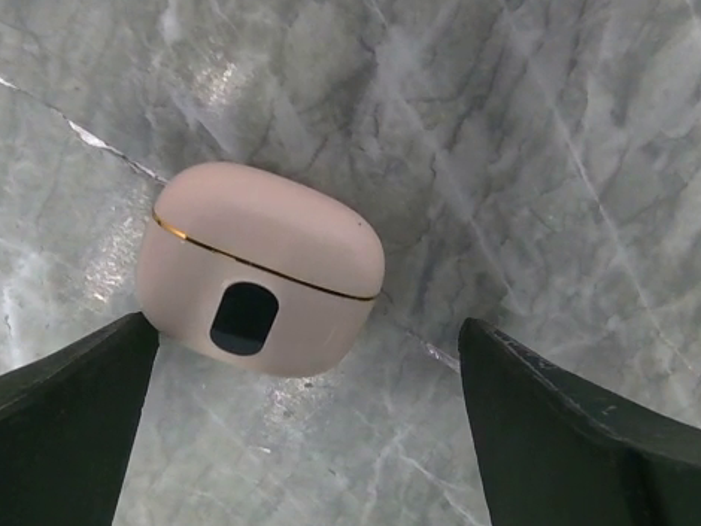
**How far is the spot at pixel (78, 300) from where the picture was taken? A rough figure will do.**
148 mm.

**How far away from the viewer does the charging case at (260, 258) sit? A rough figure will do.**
121 mm.

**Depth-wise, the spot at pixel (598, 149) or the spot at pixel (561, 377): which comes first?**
The spot at pixel (561, 377).

